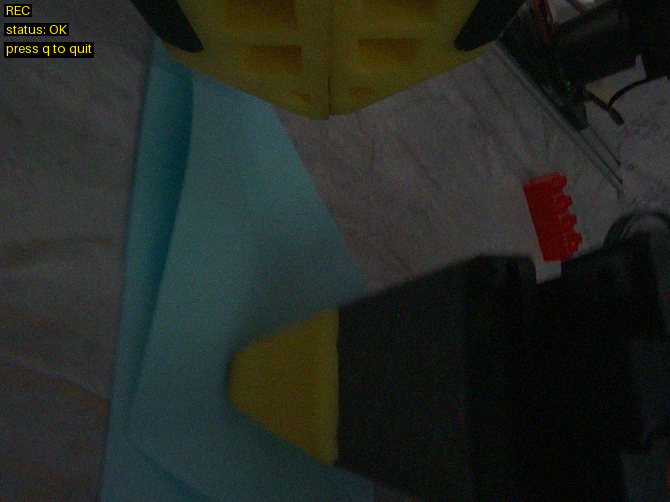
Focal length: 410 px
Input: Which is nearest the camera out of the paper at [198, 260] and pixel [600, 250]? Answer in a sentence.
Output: Of the paper at [198, 260] and pixel [600, 250], the one in front from the camera's view is pixel [600, 250].
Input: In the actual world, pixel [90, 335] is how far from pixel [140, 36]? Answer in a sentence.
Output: The direct distance between pixel [90, 335] and pixel [140, 36] works out to 0.08 m.
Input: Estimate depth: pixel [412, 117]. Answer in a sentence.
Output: The estimated depth of pixel [412, 117] from the camera is 0.21 m.
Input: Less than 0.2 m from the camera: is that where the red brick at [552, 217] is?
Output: no
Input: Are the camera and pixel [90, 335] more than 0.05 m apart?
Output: yes
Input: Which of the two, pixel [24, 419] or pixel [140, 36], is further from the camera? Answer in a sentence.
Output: Ranking pixel [24, 419] and pixel [140, 36] by depth, the farther comes out as pixel [140, 36].
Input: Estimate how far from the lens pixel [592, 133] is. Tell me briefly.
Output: The distance between the lens and pixel [592, 133] is 0.52 m.
